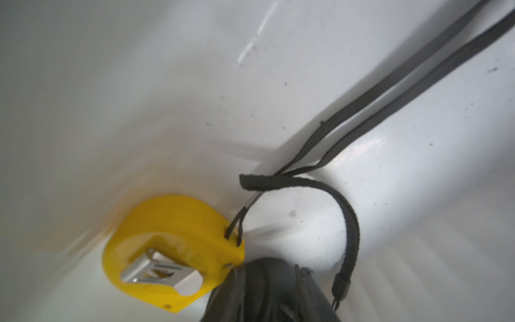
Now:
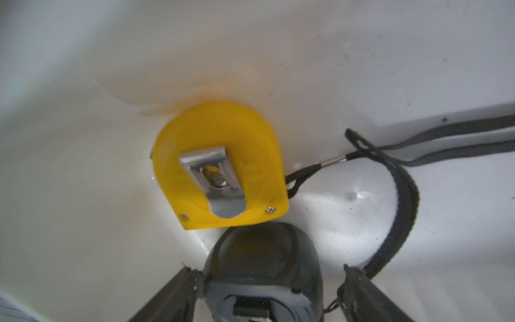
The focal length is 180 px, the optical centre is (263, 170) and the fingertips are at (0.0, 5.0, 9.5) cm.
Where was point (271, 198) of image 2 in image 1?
[217, 260]
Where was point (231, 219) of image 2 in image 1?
[200, 290]
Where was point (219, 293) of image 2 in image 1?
out of view
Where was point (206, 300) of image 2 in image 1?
out of view
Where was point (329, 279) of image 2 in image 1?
[325, 280]
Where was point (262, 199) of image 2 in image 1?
[211, 264]
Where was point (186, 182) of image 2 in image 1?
[143, 285]
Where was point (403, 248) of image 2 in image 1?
[361, 234]
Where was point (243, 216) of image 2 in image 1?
[207, 282]
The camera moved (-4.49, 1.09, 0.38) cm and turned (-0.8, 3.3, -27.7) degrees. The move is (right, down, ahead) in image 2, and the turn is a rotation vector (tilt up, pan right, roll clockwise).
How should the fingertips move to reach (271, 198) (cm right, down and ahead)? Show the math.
In image 1: (217, 260)
Lens distortion: small
Without the rotation = (217, 260) rotated by (0.8, -3.3, 27.7) degrees = (170, 224)
Disparity in x = 170 - 271 = -101 px
Pixels from centre = 170 - 263 = -93 px
Depth = (focal length × move right - pixels from centre × move ahead) / disparity = (180 × (-4.49) - (-93) × 0.38) / (-101) = (-808.2 - (-35.34)) / (-101) = -772.86 / (-101) = 7.7 cm
Right of the camera = (x - centre x) × depth / focal length = (271 - 263) × 7.7 / 180 = 0.3 cm
Down from the camera = (y - centre y) × depth / focal length = (198 - 170) × 7.7 / 180 = 1.2 cm
Offset = (right, down, depth) - fingertips = (0.3, 1.2, 7.7) - (0.0, 5.0, 9.5) = (0.3, -3.8, -1.8) cm
Would the fingertips close on that exact spot? no
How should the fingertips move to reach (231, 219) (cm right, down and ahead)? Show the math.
In image 1: (200, 290)
Lens distortion: small
Without the rotation = (200, 290) rotated by (0.8, -3.3, 27.7) degrees = (139, 244)
Disparity in x = 139 - 231 = -92 px
Pixels from centre = 139 - 263 = -124 px
Depth = (focal length × move right - pixels from centre × move ahead) / disparity = (180 × (-4.49) - (-124) × 0.38) / (-92) = (-808.2 - (-47.12)) / (-92) = -761.08 / (-92) = 8.3 cm
Right of the camera ≈ -1.5 cm
Down from the camera ≈ 2.1 cm
Offset = (right, down, depth) - fingertips = (-1.5, 2.1, 8.3) - (0.0, 5.0, 9.5) = (-1.5, -2.9, -1.2) cm
Would the fingertips close on that exact spot? no
